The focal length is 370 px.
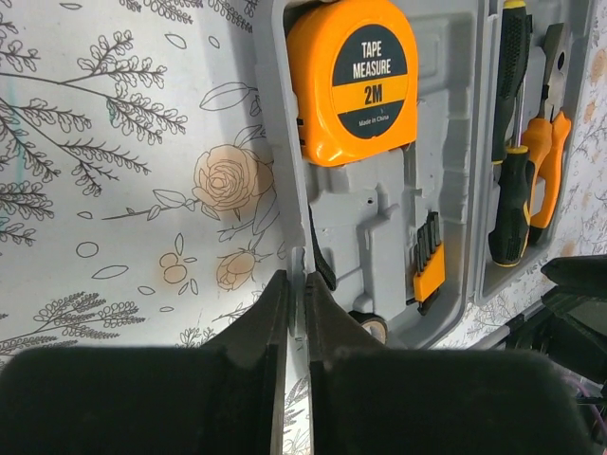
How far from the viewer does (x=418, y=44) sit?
17.2 cm

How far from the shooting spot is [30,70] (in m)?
0.100

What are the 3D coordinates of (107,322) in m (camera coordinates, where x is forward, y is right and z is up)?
(0.132, -0.072, -0.033)

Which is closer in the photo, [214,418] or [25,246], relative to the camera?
[214,418]

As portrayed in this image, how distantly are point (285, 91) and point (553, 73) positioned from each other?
0.204 m

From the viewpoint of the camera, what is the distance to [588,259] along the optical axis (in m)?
0.200

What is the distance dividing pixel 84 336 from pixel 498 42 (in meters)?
0.225

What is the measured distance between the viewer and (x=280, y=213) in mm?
149

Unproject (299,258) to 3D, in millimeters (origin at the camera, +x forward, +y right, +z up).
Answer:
(146, -3, -10)

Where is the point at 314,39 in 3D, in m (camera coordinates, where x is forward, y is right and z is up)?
(0.120, 0.003, 0.064)

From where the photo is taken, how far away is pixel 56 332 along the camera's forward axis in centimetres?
12.3

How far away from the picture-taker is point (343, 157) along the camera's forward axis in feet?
0.465

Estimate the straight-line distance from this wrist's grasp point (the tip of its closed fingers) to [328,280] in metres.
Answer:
0.027

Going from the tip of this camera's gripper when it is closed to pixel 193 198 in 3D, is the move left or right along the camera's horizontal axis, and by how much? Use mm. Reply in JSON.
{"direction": "left", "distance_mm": 38}

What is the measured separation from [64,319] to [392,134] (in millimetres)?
140

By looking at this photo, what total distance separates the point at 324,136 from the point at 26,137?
9.2cm

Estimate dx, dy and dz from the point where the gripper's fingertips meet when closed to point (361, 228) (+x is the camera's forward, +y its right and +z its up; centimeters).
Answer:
(3.0, 3.1, 2.0)

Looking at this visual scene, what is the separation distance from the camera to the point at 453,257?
23.2cm

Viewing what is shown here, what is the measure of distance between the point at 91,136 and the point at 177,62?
0.121 feet

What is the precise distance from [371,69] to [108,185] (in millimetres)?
101

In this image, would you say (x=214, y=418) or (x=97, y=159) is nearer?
(x=214, y=418)

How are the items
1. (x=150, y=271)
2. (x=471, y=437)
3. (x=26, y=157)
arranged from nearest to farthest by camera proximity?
(x=471, y=437)
(x=26, y=157)
(x=150, y=271)

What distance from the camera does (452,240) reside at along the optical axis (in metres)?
0.227

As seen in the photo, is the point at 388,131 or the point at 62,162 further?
the point at 388,131

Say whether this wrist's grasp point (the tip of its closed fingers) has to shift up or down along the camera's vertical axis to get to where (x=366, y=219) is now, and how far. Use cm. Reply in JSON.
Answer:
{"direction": "up", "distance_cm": 2.5}

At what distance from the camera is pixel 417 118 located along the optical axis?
0.581 ft

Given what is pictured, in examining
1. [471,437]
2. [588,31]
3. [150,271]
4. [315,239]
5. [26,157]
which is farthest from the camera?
[588,31]
